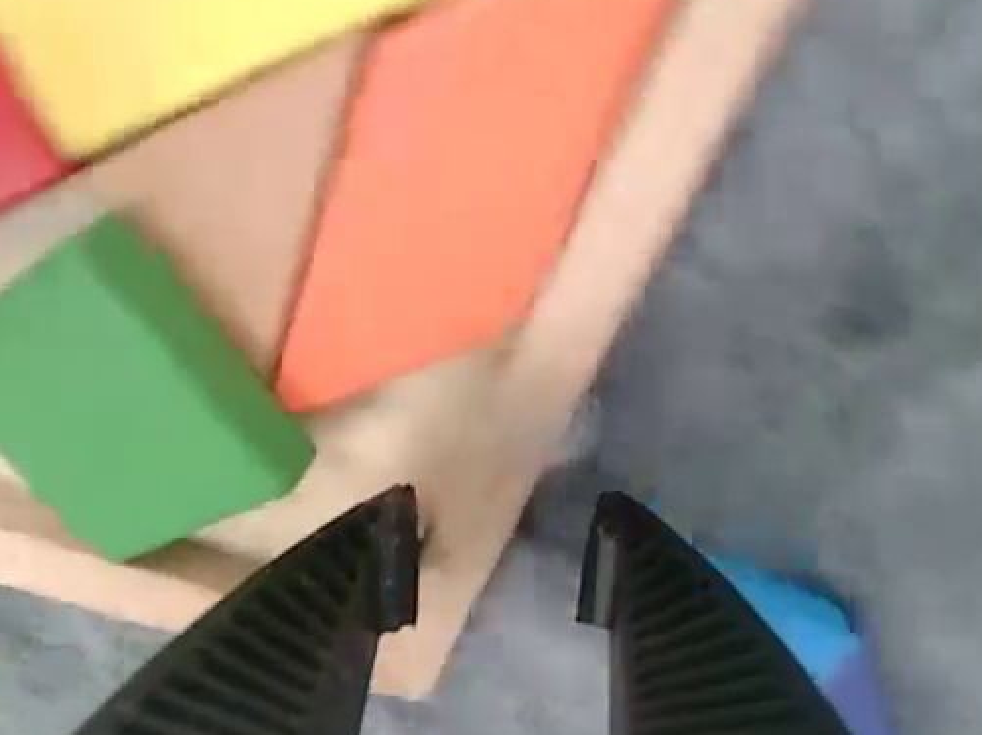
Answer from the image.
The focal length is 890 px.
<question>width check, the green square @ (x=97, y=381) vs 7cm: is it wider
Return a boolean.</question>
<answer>false</answer>
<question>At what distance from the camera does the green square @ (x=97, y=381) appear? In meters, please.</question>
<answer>Roughly 0.11m from the viewpoint.</answer>
